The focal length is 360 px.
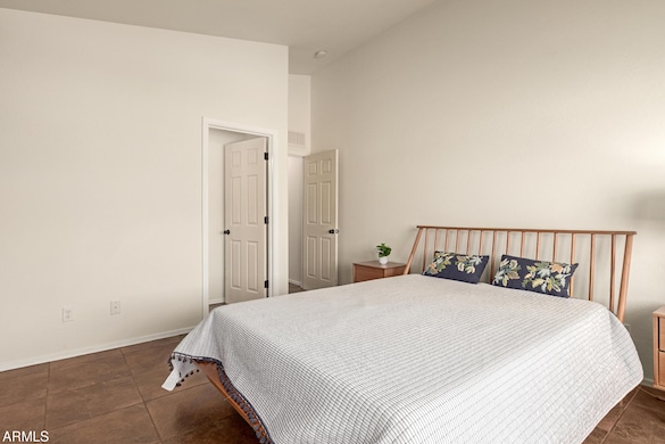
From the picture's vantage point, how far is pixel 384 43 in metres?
4.10

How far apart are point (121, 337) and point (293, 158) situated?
3.60 meters

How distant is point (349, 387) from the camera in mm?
1184

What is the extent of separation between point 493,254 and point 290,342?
2.24 m

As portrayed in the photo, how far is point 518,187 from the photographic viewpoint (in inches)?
118

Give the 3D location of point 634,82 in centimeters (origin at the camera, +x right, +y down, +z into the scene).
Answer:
(199, -92, 239)

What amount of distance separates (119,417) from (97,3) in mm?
2911

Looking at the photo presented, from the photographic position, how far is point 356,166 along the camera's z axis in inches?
177

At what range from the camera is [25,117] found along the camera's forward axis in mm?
2687

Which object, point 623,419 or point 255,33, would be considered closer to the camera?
point 623,419

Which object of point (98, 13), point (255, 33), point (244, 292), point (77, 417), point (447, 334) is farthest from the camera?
point (244, 292)

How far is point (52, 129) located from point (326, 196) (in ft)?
9.57

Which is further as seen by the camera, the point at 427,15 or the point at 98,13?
the point at 427,15

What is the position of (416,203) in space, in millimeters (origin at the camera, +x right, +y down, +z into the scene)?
(879, -197, 3794)

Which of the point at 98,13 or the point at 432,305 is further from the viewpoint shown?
the point at 98,13

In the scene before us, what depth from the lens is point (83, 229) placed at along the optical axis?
2.93m

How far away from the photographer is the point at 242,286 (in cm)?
429

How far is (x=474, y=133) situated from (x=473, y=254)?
1.09m

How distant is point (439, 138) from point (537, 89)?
0.94 m

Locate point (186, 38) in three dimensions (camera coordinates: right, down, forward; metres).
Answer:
(-1.37, -1.73, 3.38)

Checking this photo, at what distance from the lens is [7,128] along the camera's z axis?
262cm

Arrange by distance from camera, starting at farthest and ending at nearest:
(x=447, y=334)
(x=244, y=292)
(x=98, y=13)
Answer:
(x=244, y=292)
(x=98, y=13)
(x=447, y=334)

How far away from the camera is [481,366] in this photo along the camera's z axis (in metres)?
1.32
